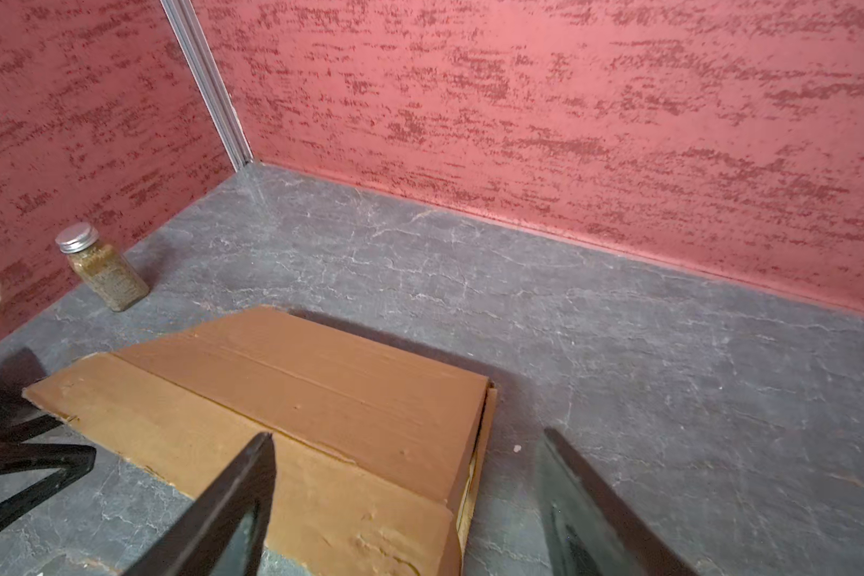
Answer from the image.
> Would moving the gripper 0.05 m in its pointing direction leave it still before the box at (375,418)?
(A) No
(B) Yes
(B) Yes
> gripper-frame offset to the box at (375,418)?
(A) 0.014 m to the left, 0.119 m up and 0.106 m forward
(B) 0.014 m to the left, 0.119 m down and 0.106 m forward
(B) 0.014 m to the left, 0.119 m down and 0.106 m forward
